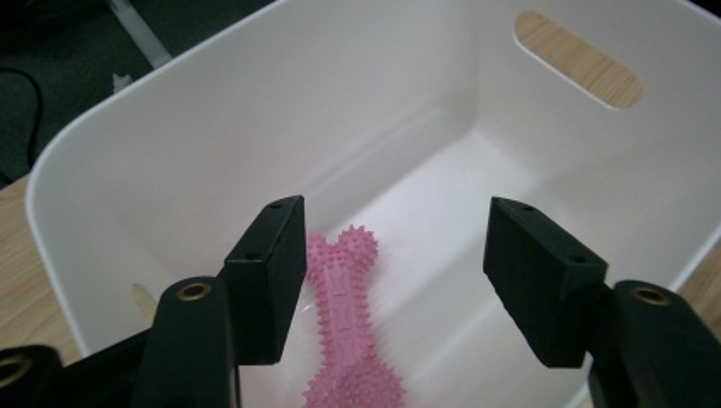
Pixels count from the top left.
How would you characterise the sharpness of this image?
Slightly soft and grainy
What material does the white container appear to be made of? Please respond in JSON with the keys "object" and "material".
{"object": "white container", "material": "plastic"}
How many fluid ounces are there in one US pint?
16 fluid ounces
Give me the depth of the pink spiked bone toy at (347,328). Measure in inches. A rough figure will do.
9 inches
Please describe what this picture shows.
A pair of black gripper fingers is positioned above a white bin containing a pink, spiky, bone-shaped object, with the bin resting on a wood-grained surface.
